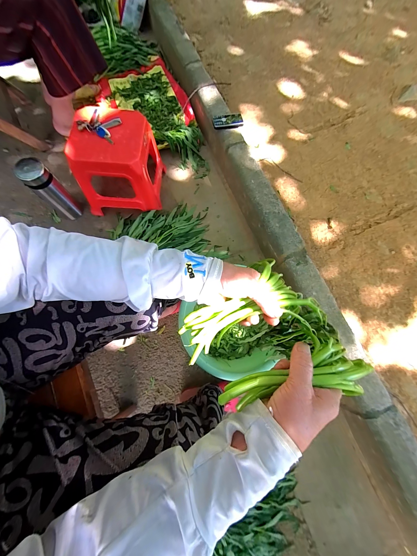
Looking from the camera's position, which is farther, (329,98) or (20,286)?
(329,98)

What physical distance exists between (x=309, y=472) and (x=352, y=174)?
3.651 ft

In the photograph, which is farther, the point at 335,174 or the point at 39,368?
the point at 335,174

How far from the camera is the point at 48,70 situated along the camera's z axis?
2.112ft

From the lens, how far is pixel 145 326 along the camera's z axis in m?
0.346

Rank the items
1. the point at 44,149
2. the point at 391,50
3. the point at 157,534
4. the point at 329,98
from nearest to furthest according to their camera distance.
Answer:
1. the point at 157,534
2. the point at 44,149
3. the point at 329,98
4. the point at 391,50

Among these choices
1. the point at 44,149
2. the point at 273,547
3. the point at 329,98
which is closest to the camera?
the point at 273,547

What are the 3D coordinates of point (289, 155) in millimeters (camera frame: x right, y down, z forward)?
(350, -531, 862)

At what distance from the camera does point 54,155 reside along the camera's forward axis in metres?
0.850

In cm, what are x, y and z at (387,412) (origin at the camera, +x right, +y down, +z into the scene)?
(48.7, 36.7, 54.3)

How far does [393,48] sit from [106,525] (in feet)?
6.814

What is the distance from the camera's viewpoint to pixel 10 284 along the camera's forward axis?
20.8cm

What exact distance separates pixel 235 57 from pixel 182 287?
54.11 inches

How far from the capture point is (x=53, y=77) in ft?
2.199

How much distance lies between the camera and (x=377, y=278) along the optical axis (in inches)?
28.50

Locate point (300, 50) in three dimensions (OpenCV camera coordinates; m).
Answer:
(0.495, -1.229, 1.075)

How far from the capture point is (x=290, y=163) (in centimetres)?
85.4

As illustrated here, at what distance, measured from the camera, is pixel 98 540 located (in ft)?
0.545

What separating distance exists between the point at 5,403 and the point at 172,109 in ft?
3.903

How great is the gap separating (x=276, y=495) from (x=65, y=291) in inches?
31.36

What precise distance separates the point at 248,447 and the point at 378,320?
733mm

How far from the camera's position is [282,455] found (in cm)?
18.1

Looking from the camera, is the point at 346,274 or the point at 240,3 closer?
the point at 346,274
